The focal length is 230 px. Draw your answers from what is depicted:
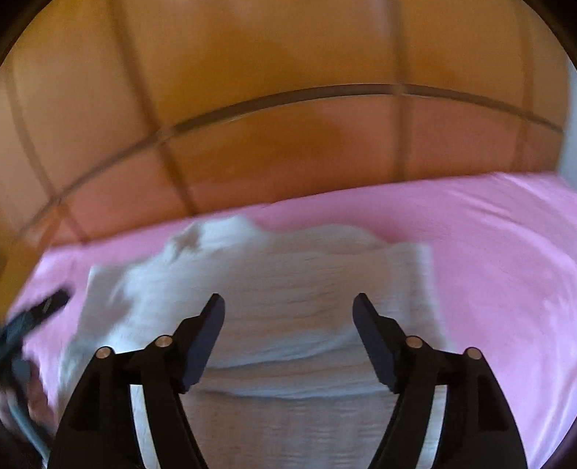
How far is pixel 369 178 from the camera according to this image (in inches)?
13.74

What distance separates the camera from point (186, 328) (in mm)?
80

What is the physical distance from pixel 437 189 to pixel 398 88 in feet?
0.54

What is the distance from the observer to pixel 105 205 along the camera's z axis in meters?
0.35

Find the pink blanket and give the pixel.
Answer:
[489, 270]

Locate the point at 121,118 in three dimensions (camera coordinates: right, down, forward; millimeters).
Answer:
(-259, -185, 242)

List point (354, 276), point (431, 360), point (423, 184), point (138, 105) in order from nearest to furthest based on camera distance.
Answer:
point (431, 360), point (354, 276), point (138, 105), point (423, 184)

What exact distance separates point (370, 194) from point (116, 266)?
1.383 ft

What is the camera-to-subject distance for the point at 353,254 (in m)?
0.21

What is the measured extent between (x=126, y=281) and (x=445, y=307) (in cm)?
38.8

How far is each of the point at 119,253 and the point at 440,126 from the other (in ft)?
2.00

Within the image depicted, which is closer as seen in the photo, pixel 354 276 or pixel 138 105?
pixel 354 276

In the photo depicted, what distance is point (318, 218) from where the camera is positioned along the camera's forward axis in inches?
11.52

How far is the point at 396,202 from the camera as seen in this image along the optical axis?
0.943ft

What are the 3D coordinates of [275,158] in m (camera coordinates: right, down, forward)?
(-0.020, -0.114, 0.323)

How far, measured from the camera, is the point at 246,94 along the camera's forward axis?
25.3cm

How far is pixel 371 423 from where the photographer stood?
10.4cm

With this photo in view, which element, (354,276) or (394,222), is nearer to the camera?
(354,276)
